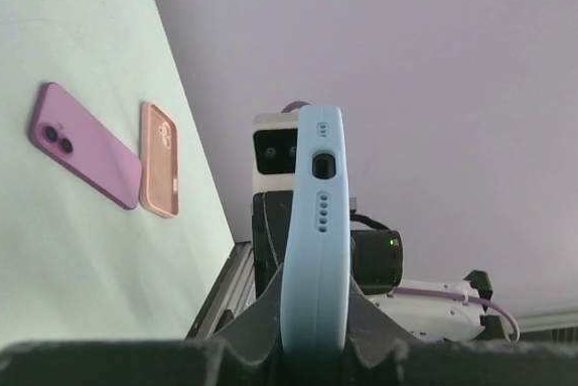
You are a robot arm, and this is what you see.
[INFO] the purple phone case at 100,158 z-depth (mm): 409
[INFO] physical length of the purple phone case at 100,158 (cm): 14.5
